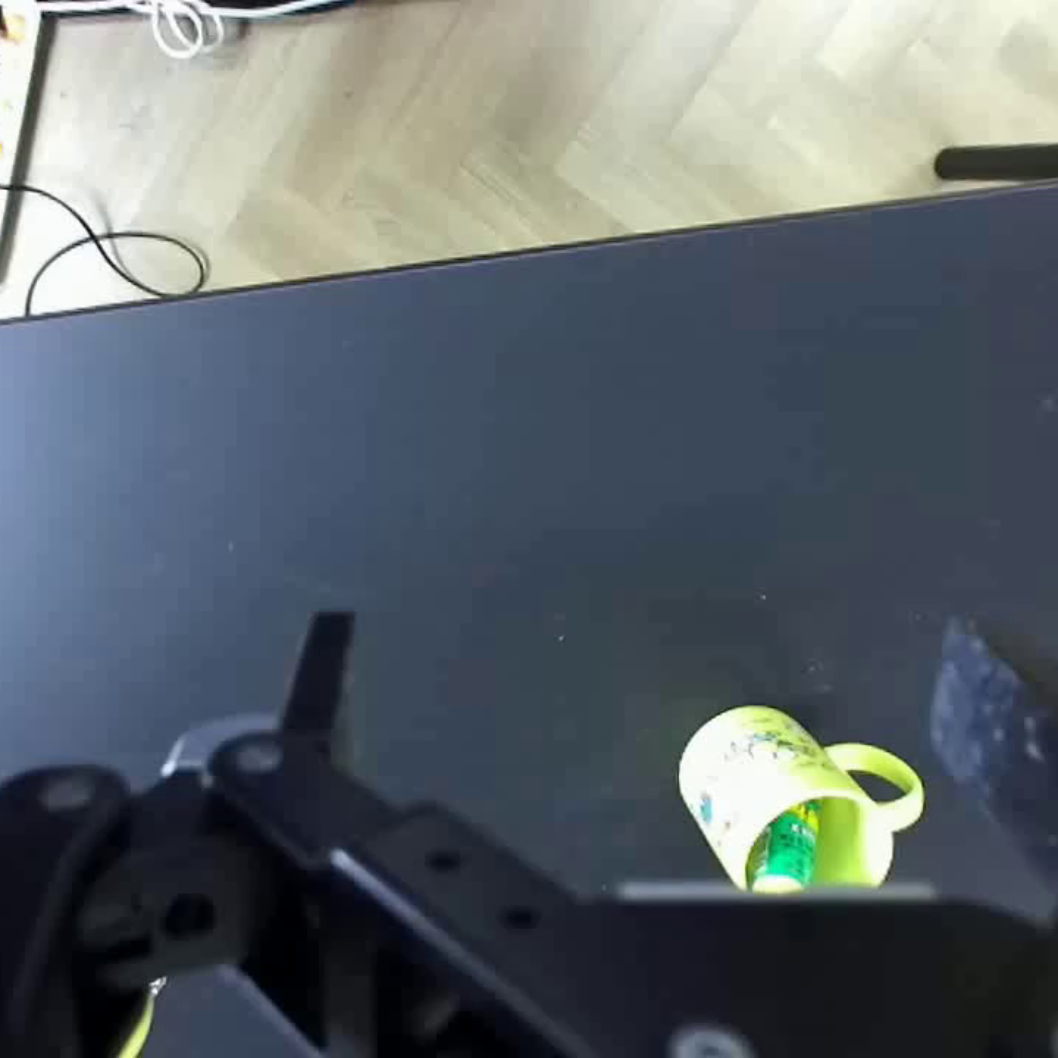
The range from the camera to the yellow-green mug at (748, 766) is 0.60 m.
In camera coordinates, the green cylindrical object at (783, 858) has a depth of 0.57 m.
